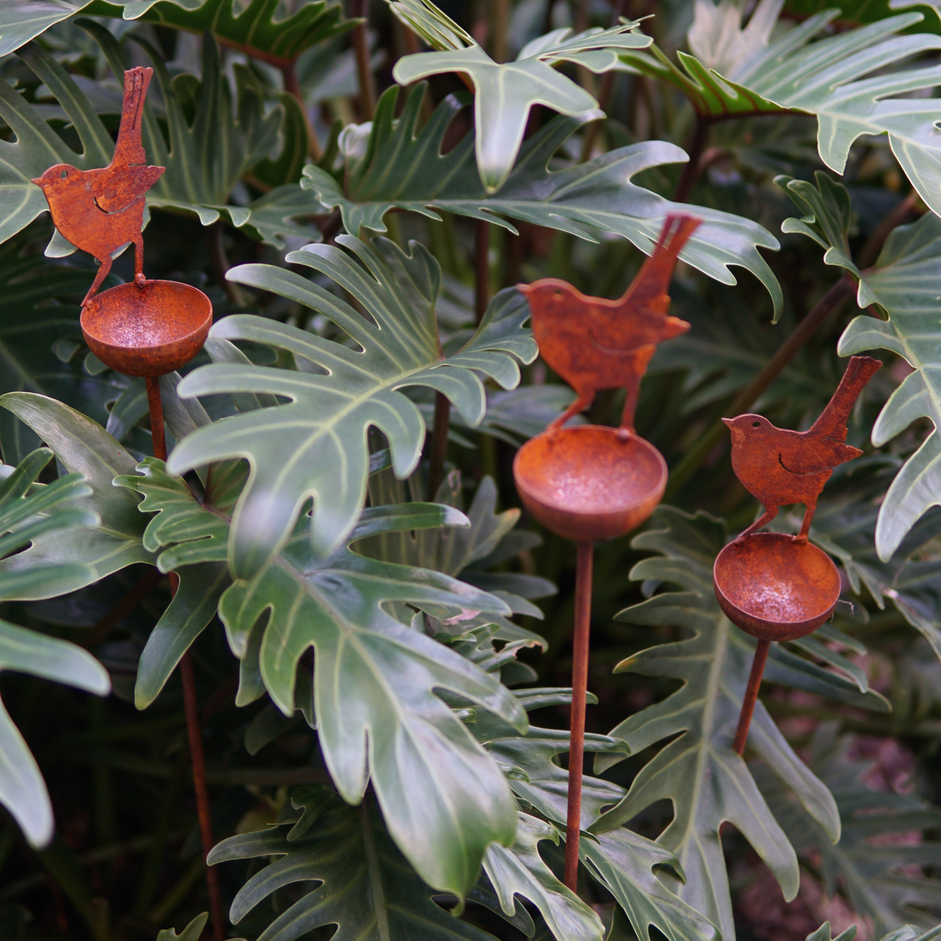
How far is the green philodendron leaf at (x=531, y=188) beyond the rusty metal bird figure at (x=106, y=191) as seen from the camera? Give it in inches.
7.6 inches.

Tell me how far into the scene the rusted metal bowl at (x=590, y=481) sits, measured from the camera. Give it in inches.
26.1 inches.

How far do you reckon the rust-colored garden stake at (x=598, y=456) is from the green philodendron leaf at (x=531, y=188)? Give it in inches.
14.2 inches.

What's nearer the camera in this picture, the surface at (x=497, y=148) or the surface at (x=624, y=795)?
The surface at (x=497, y=148).

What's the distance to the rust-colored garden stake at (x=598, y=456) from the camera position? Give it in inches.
26.4 inches.

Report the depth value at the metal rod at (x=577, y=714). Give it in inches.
27.9 inches.

